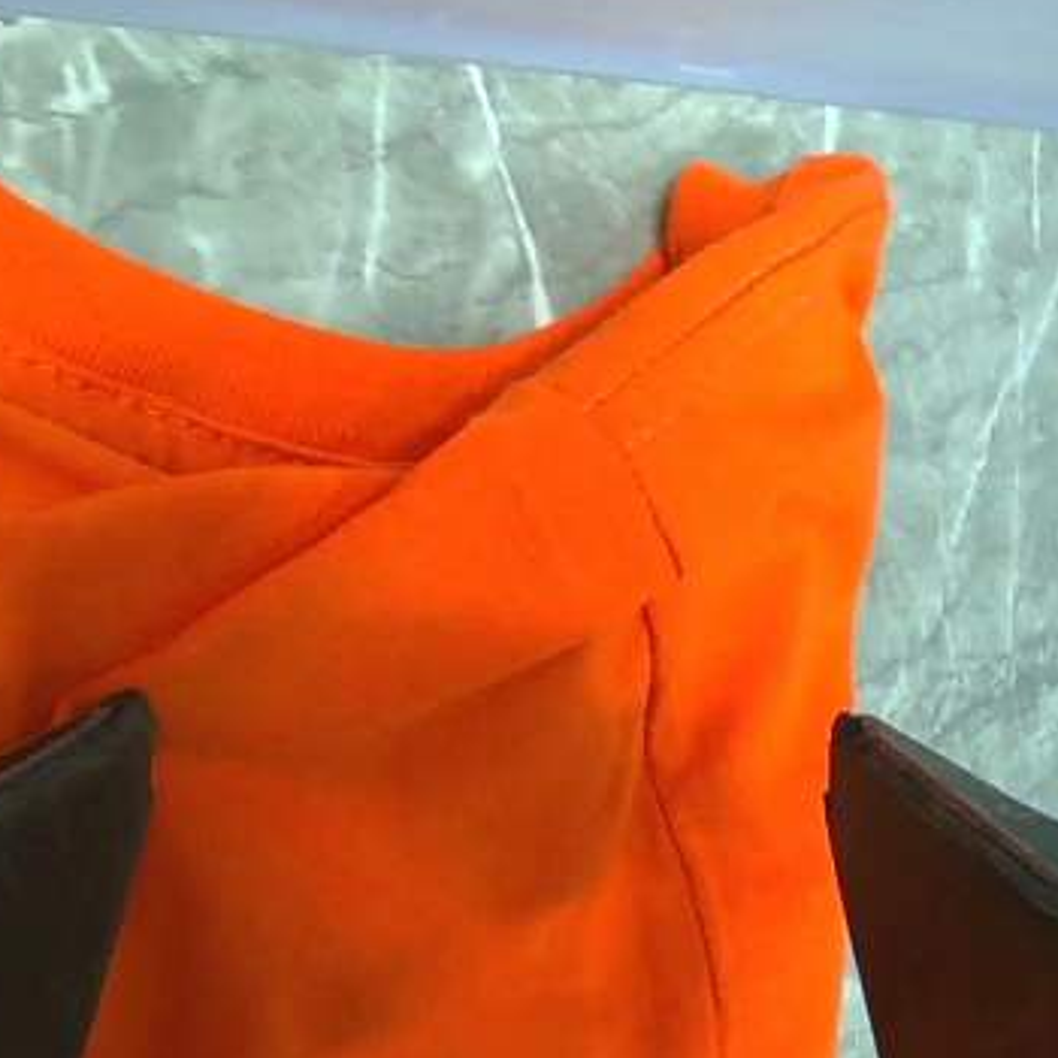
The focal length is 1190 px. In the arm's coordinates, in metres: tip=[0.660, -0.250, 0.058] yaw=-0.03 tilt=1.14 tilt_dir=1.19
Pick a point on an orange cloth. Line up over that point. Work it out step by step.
Orange cloth: pixel (479, 624)
Spot straight below the gripper: (412, 736)
Gap right in the picture ≈ 0.004 m
Gap up in the picture ≈ 0.015 m
Picture right, in the arm's axes = (cos(yaw), sin(yaw)) = (cos(-0.03), sin(-0.03)) = (1.000, -0.030)
Picture up, in the arm's axes = (-sin(yaw), cos(yaw)) = (0.030, 1.000)
Move = gap right · picture right + gap up · picture up = 0.004 · (1.000, -0.030) + 0.015 · (0.030, 1.000) = (0.004, 0.015) m
New position = tip + move = (0.660, -0.250) + (0.004, 0.015) = (0.664, -0.235) m
Distance to move = √(0.004² + 0.015²) = 0.016 m
Lined up to begin with (within 0.02 m)? 0.016 < 0.02, so yes
